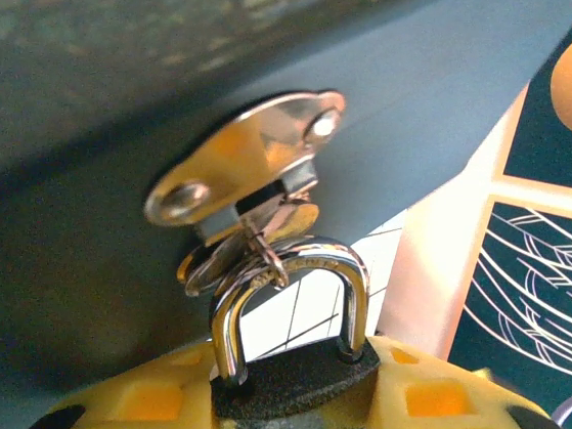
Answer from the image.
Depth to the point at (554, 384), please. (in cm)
59.6 centimetres
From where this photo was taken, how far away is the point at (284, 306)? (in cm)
39.3 centimetres
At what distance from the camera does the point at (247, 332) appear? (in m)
0.349 metres
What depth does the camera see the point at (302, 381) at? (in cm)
7.3 centimetres
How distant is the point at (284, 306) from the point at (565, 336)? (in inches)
18.1 inches
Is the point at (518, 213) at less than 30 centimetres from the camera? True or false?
false
